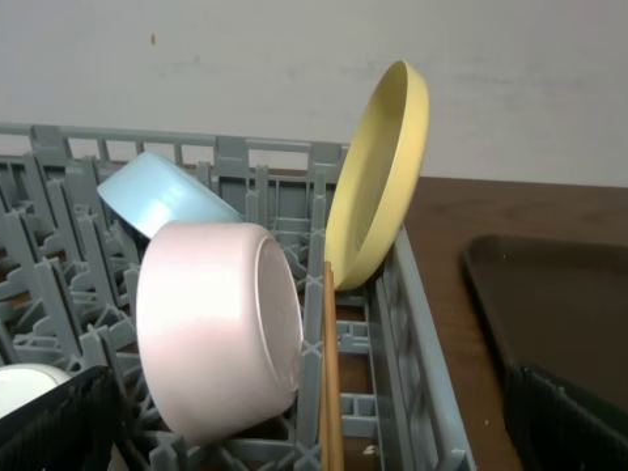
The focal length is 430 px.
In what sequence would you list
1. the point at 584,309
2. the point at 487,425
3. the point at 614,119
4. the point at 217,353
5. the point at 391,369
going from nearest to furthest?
1. the point at 217,353
2. the point at 391,369
3. the point at 487,425
4. the point at 584,309
5. the point at 614,119

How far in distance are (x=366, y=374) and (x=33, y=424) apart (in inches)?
10.07

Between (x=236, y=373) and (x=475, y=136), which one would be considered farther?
(x=475, y=136)

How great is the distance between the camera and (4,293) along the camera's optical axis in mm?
346

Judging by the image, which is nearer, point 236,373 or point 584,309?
point 236,373

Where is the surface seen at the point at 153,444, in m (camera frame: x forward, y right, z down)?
(0.237, -0.091, 0.118)

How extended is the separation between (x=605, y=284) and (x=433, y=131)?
28.1 cm

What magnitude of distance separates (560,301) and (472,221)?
0.148 meters

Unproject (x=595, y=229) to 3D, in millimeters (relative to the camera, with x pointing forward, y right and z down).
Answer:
(511, 339, -7)

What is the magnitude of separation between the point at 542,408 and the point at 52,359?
304mm

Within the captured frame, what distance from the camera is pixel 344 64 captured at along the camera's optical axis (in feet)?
1.765

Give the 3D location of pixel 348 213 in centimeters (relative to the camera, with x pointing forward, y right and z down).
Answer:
(40.7, 3.3, -2.1)

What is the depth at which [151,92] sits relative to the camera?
553 mm

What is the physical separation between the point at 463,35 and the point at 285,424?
493 millimetres

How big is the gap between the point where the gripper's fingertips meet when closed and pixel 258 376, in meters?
0.093

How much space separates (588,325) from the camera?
0.362m

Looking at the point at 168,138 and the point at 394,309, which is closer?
the point at 394,309

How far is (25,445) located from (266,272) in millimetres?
146

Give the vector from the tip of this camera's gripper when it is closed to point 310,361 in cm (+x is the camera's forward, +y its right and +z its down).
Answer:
(10.6, 0.1, 2.6)

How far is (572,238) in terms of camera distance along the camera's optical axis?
0.489 metres

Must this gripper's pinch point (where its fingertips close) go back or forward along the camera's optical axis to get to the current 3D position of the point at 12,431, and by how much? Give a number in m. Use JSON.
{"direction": "back", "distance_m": 0.033}

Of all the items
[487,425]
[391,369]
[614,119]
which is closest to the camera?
[391,369]

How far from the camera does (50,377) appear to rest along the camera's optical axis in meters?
0.159

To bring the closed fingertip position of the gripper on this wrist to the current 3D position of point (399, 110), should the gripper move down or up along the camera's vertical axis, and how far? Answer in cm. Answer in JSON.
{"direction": "up", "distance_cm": 13.1}

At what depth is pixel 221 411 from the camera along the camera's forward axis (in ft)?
0.600

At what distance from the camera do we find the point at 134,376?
27.9 cm

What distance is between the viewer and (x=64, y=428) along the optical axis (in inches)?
2.89
